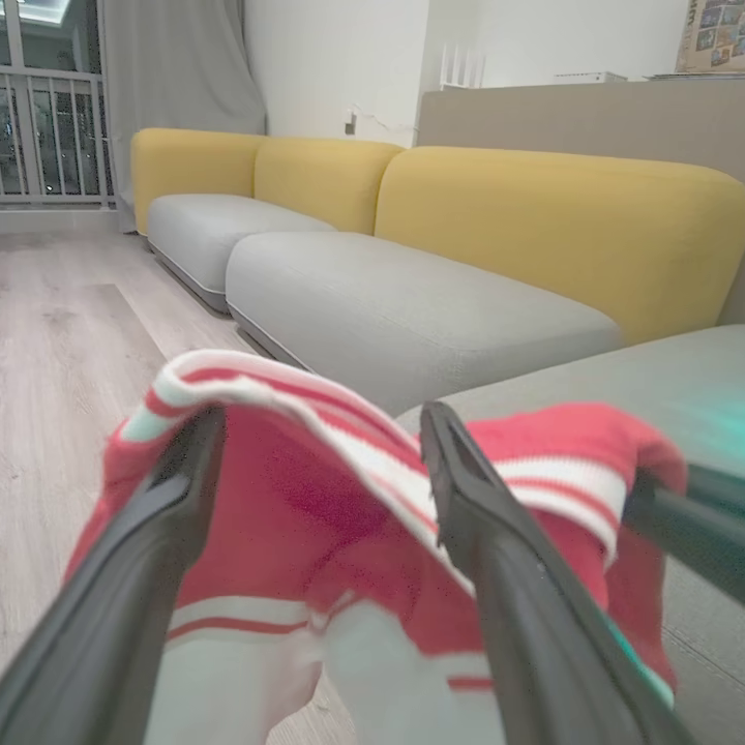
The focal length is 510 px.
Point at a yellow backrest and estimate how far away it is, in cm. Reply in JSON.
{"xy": [616, 231], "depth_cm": 119.6}
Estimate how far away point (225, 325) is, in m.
1.910
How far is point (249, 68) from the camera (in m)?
3.565
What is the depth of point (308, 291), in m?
1.332
